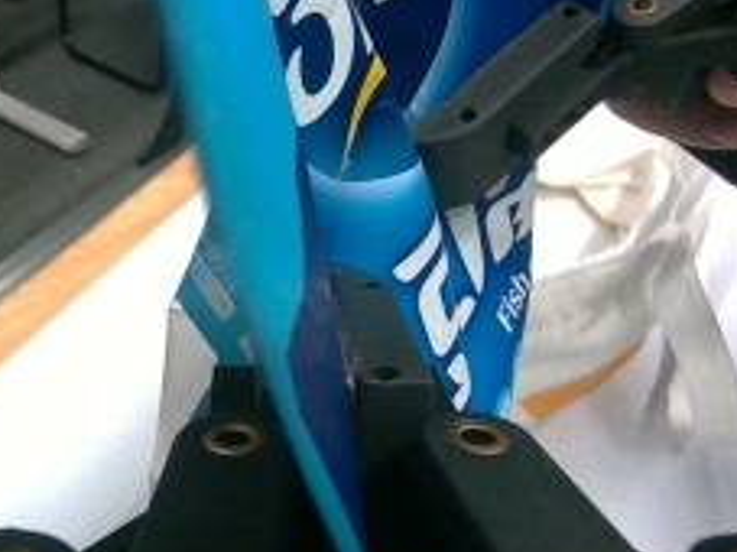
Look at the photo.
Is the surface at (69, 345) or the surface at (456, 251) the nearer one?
the surface at (456, 251)
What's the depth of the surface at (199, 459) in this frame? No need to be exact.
~7 cm
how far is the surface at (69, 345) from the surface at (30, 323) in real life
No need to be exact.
~5 cm
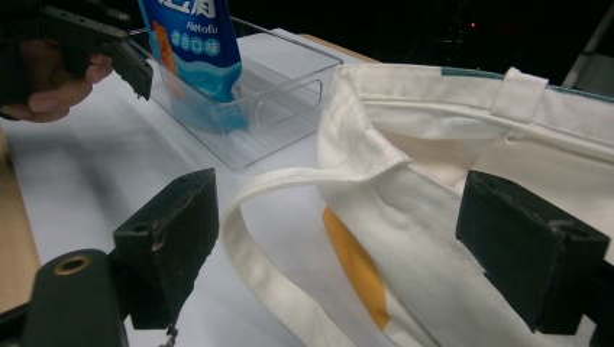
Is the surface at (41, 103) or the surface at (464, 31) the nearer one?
the surface at (41, 103)
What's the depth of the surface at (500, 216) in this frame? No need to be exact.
~8 cm
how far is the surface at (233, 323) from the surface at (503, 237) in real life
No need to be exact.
~18 cm
